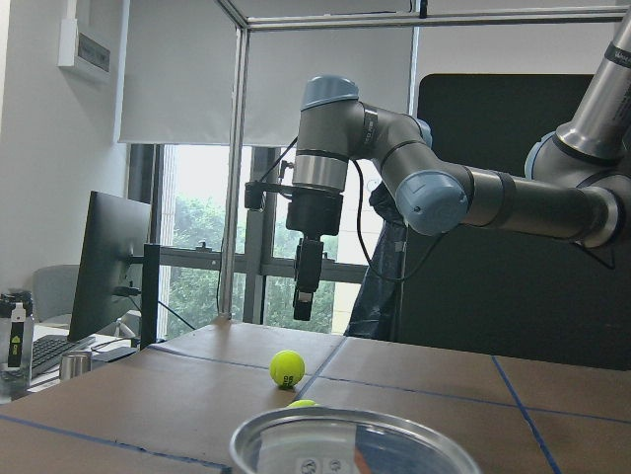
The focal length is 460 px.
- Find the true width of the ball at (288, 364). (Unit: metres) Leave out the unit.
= 0.064
